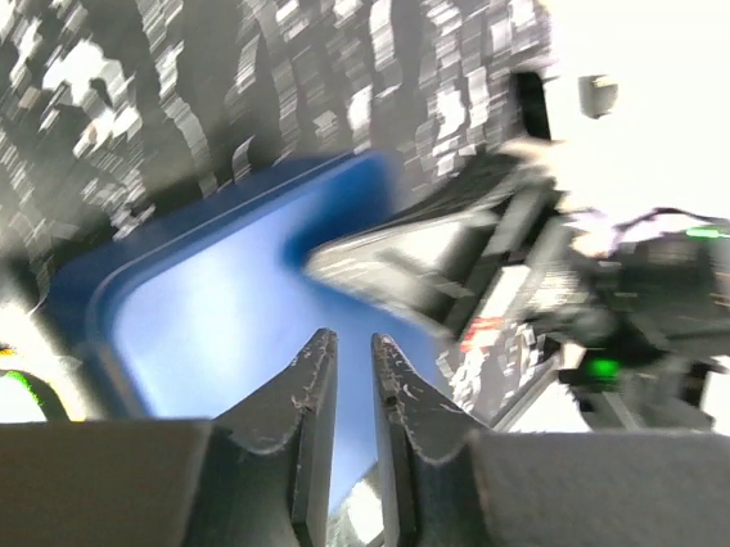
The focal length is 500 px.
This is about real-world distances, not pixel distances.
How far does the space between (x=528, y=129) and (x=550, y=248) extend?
0.075 metres

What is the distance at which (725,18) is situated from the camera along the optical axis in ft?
1.796

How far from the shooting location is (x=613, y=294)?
0.281m

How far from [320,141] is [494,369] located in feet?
1.170

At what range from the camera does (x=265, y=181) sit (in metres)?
0.279

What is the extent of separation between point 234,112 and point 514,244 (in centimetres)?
17.6

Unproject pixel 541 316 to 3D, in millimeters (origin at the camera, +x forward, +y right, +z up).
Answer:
(284, 100, -24)

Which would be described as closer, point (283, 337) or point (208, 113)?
point (283, 337)

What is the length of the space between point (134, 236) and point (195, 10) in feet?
0.422

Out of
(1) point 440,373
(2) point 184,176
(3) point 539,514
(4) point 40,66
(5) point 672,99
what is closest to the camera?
(3) point 539,514

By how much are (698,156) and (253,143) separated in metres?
0.557

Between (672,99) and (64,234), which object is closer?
(64,234)

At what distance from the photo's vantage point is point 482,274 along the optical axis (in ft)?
0.834

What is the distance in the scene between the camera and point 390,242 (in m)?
0.246

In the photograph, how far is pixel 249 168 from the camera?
305 mm

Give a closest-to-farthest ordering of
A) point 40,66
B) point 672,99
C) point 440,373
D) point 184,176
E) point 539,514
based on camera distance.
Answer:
point 539,514 < point 40,66 < point 184,176 < point 440,373 < point 672,99

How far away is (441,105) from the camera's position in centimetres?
45.2

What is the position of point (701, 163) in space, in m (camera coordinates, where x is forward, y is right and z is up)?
(0.600, 0.405, 0.132)

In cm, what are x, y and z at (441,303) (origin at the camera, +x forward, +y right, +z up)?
(26.2, 4.0, -1.6)

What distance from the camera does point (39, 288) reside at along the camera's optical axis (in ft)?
0.736

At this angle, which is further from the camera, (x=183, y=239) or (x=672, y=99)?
(x=672, y=99)

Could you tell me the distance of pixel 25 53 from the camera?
21.3 cm

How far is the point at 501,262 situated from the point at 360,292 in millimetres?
72
